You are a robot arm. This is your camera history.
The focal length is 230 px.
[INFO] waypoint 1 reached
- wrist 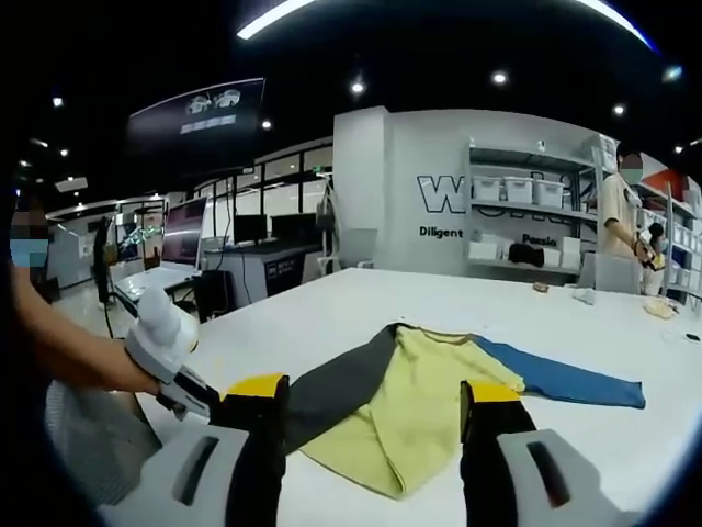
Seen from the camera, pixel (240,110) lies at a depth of 0.51m.
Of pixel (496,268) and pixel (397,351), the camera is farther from pixel (496,268).
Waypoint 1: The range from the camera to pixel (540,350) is 0.38m.
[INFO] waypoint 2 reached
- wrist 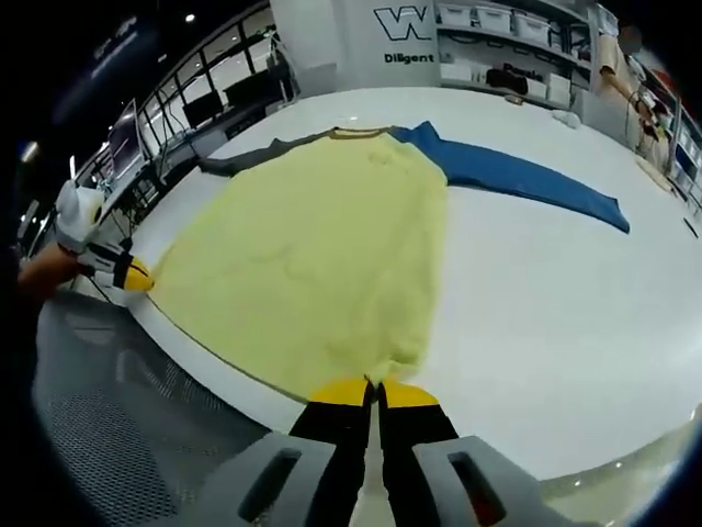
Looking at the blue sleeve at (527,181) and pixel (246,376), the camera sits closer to pixel (246,376).
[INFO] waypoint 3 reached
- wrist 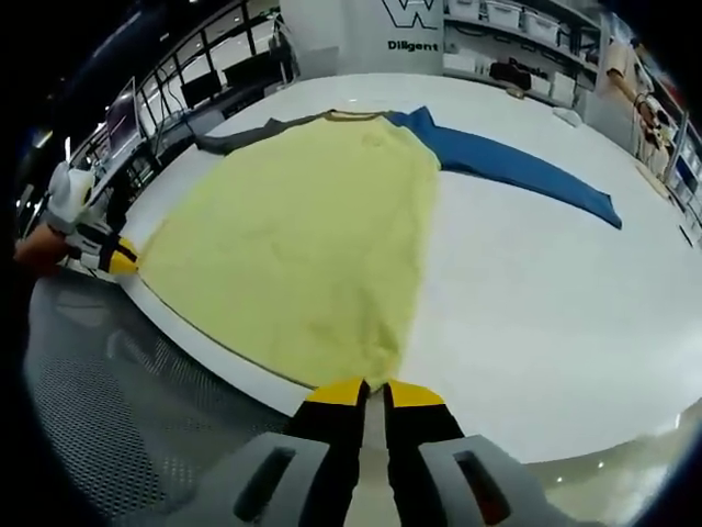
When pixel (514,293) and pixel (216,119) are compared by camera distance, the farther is pixel (216,119).
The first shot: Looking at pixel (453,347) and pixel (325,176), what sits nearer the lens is pixel (453,347).
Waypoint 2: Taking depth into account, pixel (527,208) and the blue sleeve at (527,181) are 0.06m apart.
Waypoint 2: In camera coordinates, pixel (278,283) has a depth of 0.18m.
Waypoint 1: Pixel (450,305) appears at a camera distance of 0.70m.
